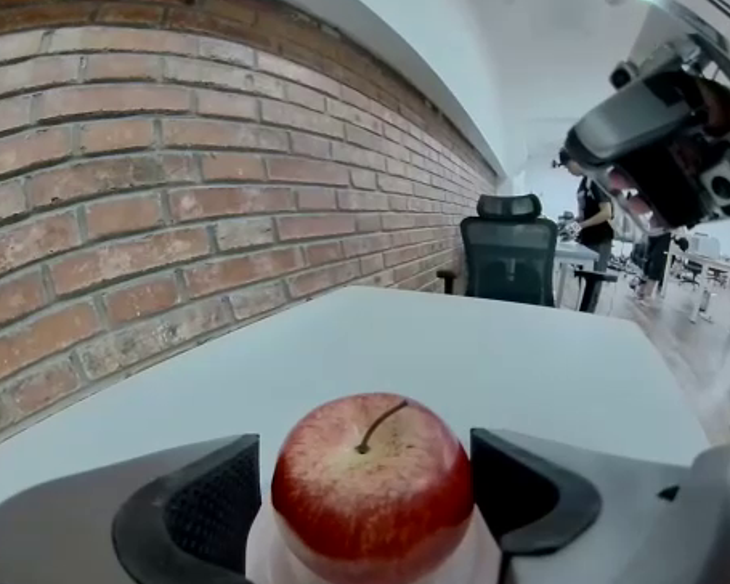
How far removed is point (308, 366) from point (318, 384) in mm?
39

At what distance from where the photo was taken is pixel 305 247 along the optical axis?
499 mm

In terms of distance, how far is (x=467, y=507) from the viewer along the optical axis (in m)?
0.06

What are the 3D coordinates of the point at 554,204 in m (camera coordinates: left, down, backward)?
(-2.798, -1.398, -3.027)

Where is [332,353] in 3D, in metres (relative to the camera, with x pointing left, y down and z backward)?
(0.040, 0.076, -0.291)

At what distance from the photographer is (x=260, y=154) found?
0.40 meters

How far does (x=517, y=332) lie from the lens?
28.3 cm

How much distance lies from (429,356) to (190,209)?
1.289ft

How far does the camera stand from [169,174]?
0.28 metres

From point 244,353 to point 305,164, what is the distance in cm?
39.4

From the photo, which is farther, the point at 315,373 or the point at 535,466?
the point at 315,373

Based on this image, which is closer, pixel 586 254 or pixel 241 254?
pixel 241 254

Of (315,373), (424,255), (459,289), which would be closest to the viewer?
(315,373)

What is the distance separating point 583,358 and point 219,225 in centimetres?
53.0

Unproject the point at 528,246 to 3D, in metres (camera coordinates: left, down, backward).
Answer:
(-0.827, -0.254, -1.097)

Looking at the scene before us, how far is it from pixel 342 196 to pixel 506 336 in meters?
0.47

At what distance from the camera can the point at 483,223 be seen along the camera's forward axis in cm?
121.9

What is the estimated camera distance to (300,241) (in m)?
0.49

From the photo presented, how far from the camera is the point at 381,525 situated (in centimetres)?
5.3

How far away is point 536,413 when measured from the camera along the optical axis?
15.4cm

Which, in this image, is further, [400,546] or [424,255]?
[424,255]

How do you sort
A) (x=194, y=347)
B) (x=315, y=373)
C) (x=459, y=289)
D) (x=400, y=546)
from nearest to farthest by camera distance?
(x=400, y=546), (x=315, y=373), (x=194, y=347), (x=459, y=289)

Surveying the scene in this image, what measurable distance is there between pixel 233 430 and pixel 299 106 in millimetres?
579
